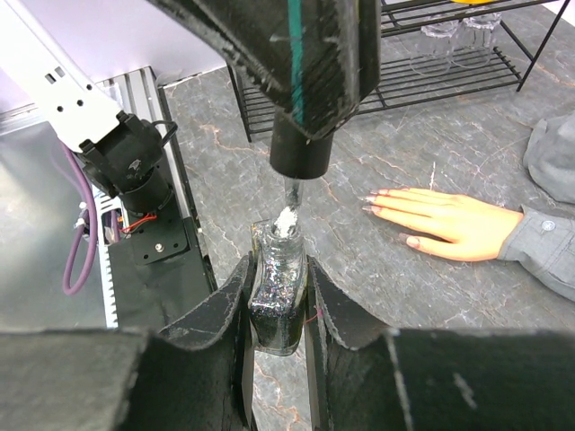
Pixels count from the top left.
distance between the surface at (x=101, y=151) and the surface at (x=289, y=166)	33.5 cm
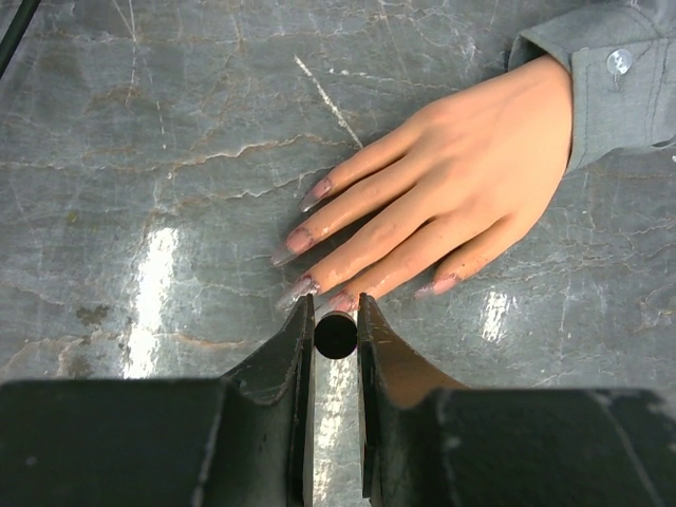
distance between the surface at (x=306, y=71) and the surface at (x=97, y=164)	11.1 cm
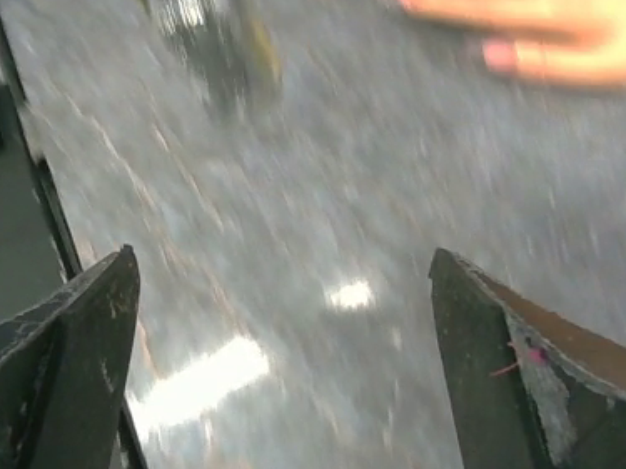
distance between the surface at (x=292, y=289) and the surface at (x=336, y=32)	14.8 cm
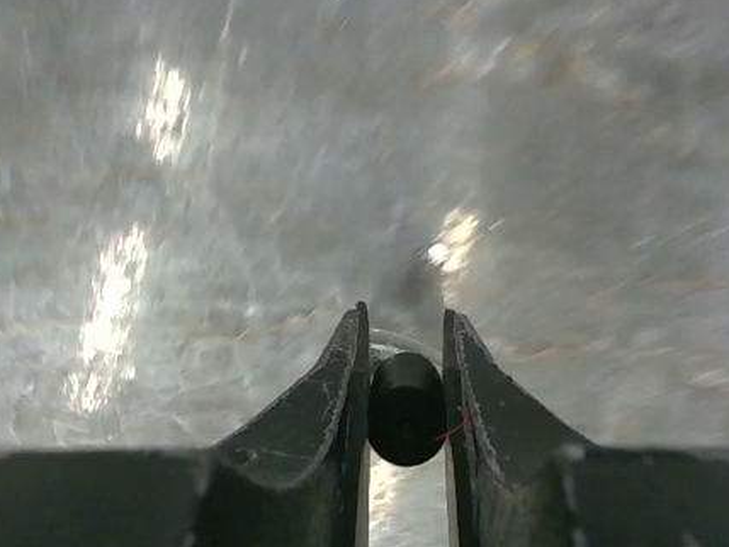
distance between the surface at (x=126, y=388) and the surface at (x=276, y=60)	10.6 cm
